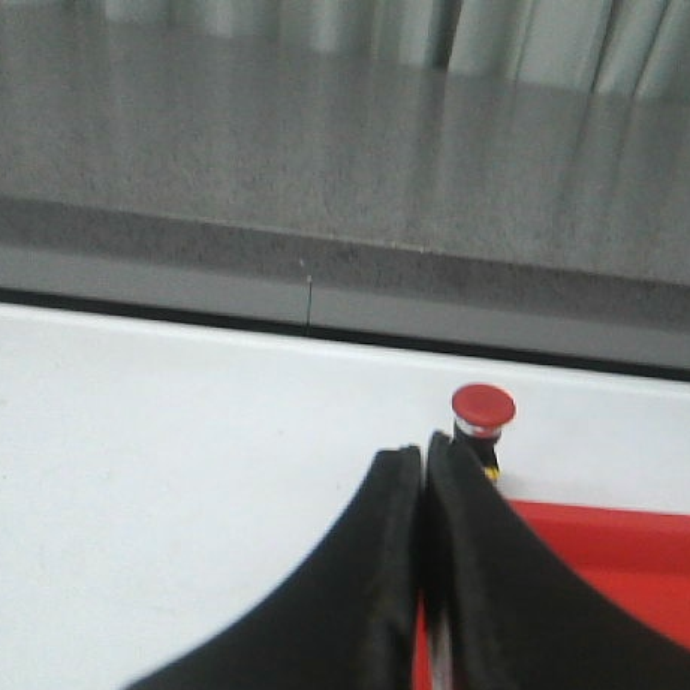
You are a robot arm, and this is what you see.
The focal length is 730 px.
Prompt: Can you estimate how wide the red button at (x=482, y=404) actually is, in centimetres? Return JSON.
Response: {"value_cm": 3.7}

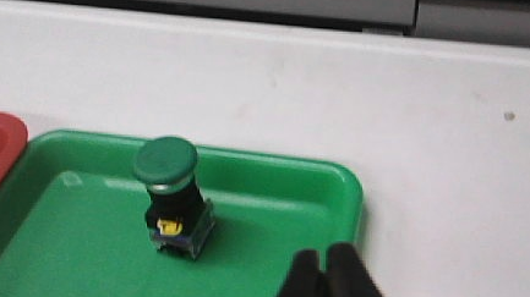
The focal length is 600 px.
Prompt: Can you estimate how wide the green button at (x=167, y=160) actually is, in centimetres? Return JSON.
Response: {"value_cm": 3.7}

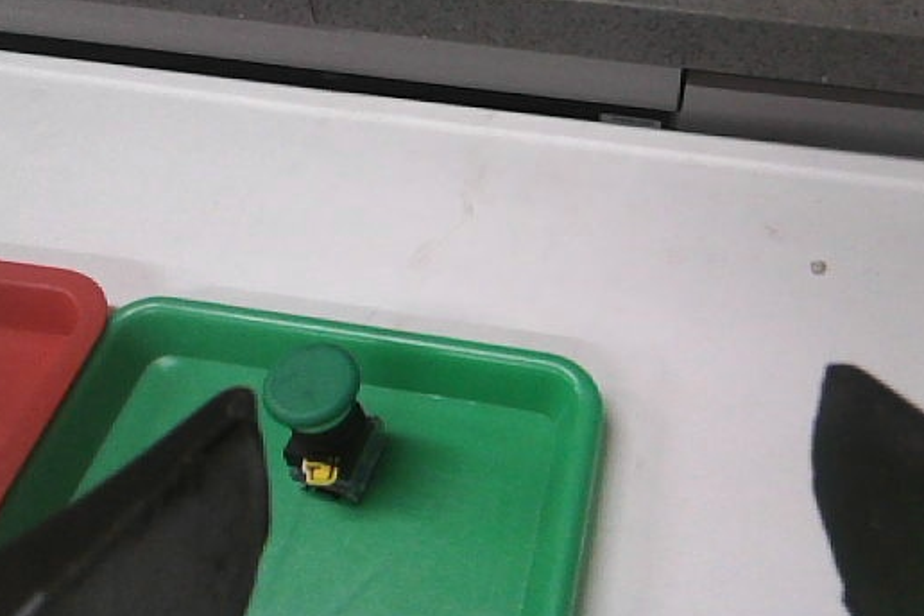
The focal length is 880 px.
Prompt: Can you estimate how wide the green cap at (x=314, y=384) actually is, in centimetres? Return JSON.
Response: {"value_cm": 3.6}

